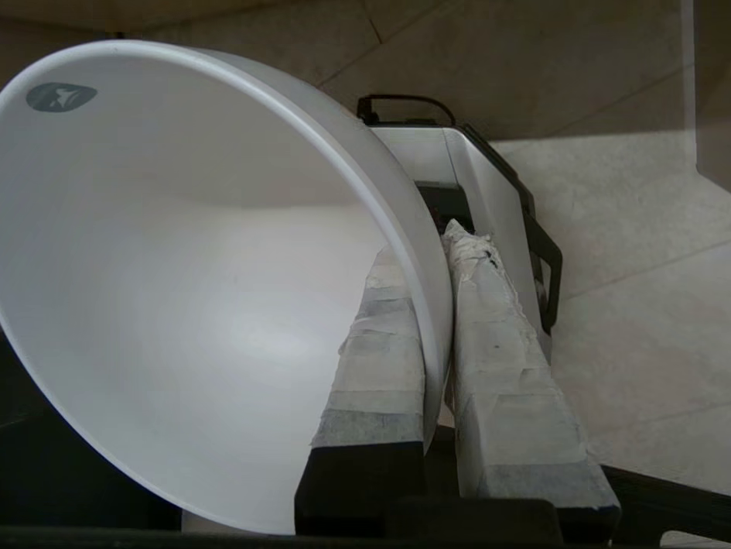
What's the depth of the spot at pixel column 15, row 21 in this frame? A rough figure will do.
105 cm.

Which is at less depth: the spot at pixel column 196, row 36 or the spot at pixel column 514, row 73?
The spot at pixel column 514, row 73.

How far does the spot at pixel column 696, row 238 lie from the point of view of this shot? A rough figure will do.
92 cm.

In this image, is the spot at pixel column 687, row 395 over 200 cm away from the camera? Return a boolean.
False

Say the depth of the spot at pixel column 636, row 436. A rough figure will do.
113 cm.

